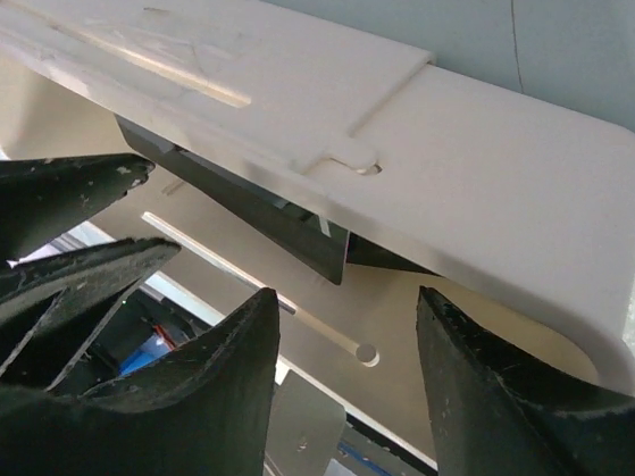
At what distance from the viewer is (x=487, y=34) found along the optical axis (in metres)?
0.11

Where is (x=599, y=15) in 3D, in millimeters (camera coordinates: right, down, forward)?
(58, -46, 96)

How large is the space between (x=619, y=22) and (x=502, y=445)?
0.09 m

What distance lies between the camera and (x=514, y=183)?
87 mm

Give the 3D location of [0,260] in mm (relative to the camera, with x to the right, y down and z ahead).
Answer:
(-122, 9, 195)

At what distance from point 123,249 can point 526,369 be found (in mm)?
127

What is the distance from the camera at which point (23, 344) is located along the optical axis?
16.3 centimetres

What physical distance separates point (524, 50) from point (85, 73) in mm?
105

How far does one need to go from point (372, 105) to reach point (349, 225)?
0.110 ft

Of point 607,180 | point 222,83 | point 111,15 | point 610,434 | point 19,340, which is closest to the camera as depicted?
point 610,434

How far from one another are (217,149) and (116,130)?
17.6 centimetres

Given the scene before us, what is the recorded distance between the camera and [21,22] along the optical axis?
0.462 feet

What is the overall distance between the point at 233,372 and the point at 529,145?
0.07 meters

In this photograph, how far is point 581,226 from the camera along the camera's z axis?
0.08 m

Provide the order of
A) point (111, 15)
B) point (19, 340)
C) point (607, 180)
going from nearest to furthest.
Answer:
1. point (607, 180)
2. point (111, 15)
3. point (19, 340)

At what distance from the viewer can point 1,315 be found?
153mm

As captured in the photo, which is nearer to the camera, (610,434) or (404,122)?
(610,434)

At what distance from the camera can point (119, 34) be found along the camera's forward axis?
0.13m

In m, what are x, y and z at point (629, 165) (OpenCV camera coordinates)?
(0.061, -0.014, 0.091)

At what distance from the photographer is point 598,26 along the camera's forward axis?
0.10 m

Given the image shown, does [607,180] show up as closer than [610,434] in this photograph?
No

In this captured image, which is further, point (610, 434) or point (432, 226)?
point (432, 226)

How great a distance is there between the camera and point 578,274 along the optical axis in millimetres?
72
